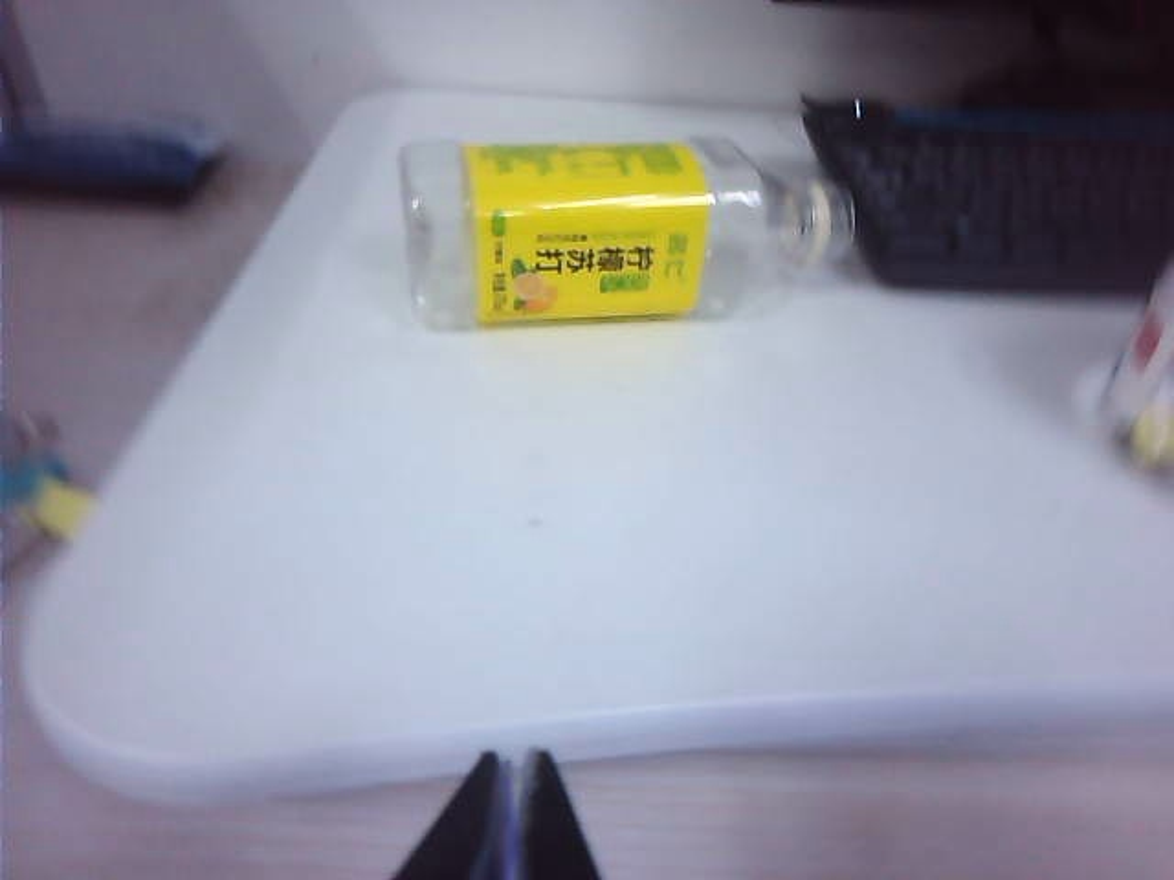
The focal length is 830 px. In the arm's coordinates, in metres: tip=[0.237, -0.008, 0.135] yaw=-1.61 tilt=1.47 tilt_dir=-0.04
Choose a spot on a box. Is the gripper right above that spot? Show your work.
Box: pixel (1145, 374)
Where the gripper would land: below the picture
Gap right in the picture: about 0.192 m
Gap up in the picture: about 0.188 m
Picture right, in the arm's axes = (cos(yaw), sin(yaw)) = (cos(-1.61), sin(-1.61)) = (-0.039, -0.999)
Picture up, in the arm's axes = (-sin(yaw), cos(yaw)) = (0.999, -0.039)
Move = gap right * picture right + gap up * picture up = 0.192 * (-0.039, -0.999) + 0.188 * (0.999, -0.039) = (0.180, -0.199) m
Goal = tip + move = (0.237, -0.008) + (0.180, -0.199) = (0.417, -0.207) m
Length of the move = sqrt(0.180^2 + (-0.199)^2) = 0.268 m
Lined up (within 0.02 m)? 0.268 >= 0.02, so no
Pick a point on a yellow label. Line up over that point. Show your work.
Yellow label: pixel (587, 231)
Where the gripper would land: below the picture
Gap right in the picture: about 0.003 m
Gap up in the picture: about 0.226 m
Picture right, in the arm's axes = (cos(yaw), sin(yaw)) = (cos(-1.61), sin(-1.61)) = (-0.039, -0.999)
Picture up, in the arm's axes = (-sin(yaw), cos(yaw)) = (0.999, -0.039)
Move = gap right * picture right + gap up * picture up = 0.003 * (-0.039, -0.999) + 0.226 * (0.999, -0.039) = (0.226, -0.012) m
Goal = tip + move = (0.237, -0.008) + (0.226, -0.012) = (0.463, -0.020) m
Length of the move = sqrt(0.226^2 + (-0.012)^2) = 0.226 m
Lined up before the move (within 0.02 m)? 0.226 >= 0.02, so no
